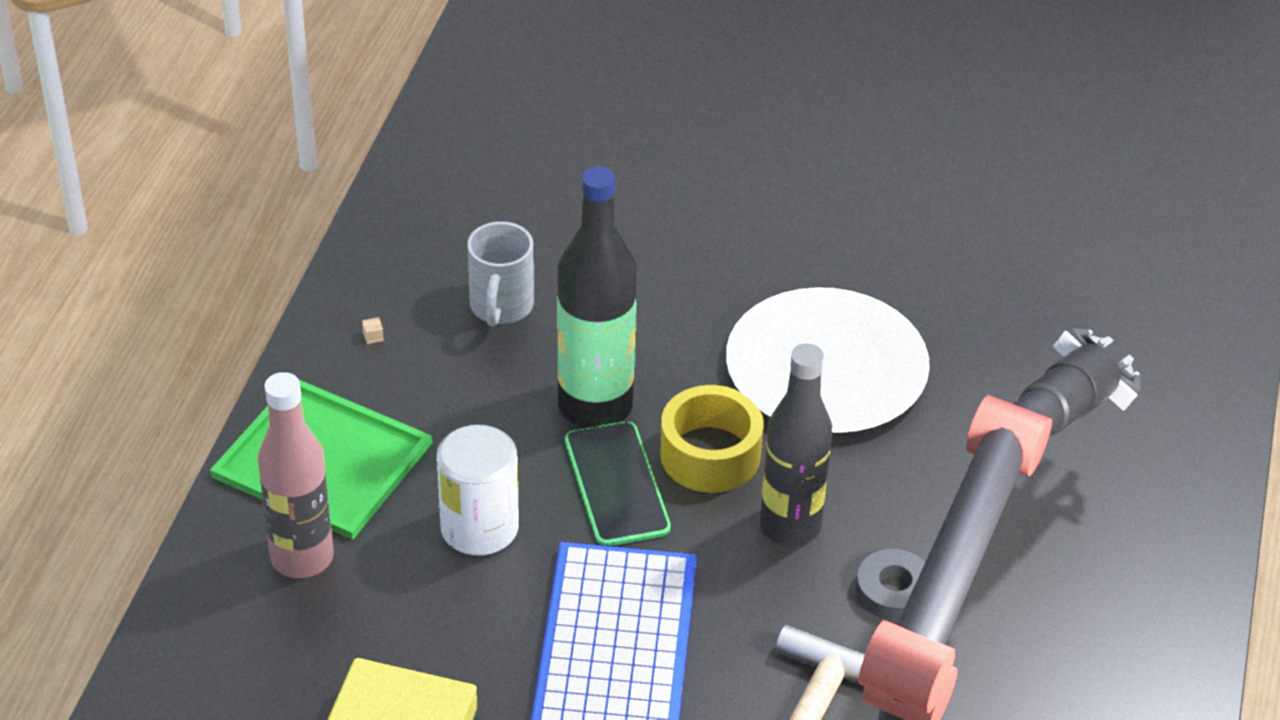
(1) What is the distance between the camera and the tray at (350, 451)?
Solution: 245 centimetres
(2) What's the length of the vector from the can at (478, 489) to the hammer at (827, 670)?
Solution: 36 centimetres
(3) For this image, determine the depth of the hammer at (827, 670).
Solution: 224 centimetres
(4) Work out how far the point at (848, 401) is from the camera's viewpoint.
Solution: 251 centimetres
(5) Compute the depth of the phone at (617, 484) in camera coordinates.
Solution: 242 centimetres
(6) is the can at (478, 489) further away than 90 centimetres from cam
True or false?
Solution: true
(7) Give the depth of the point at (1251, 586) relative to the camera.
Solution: 236 centimetres
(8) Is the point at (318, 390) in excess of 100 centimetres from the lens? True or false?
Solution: true
